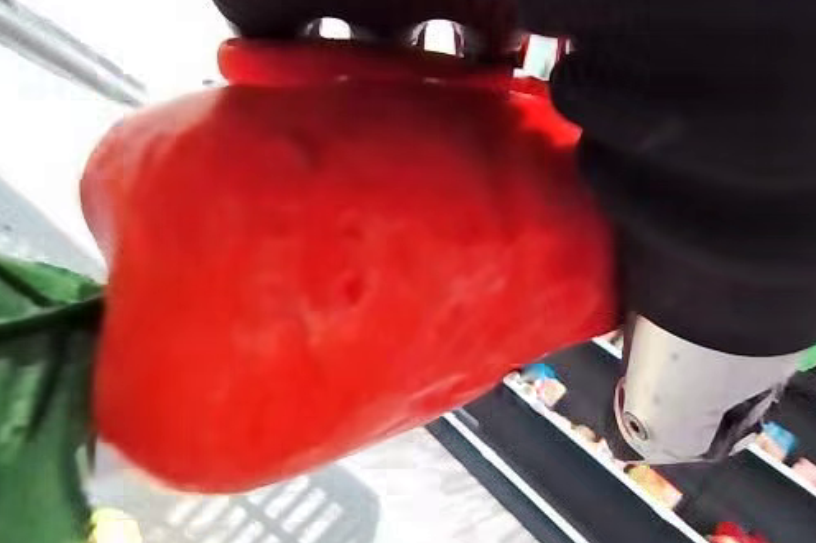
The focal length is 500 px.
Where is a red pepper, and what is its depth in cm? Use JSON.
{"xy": [346, 234], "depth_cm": 6.4}
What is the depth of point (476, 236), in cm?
7.2
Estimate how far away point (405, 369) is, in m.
0.072
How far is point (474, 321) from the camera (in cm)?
7.6
